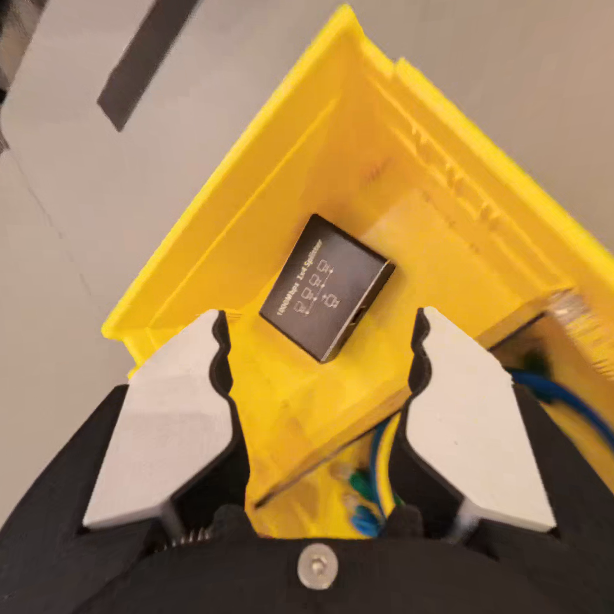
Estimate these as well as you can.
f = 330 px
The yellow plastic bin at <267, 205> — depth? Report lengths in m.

About 0.204 metres from the camera.

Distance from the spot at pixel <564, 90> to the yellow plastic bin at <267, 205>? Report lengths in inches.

Close to 7.1 inches.

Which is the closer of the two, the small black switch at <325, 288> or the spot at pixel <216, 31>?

Pretty sure it's the small black switch at <325, 288>.

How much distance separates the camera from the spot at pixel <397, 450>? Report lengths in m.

Roughly 0.069 metres.

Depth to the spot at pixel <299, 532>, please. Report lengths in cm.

Estimated at 20.2 centimetres.

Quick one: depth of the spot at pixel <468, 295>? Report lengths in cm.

Roughly 20.9 centimetres from the viewpoint.

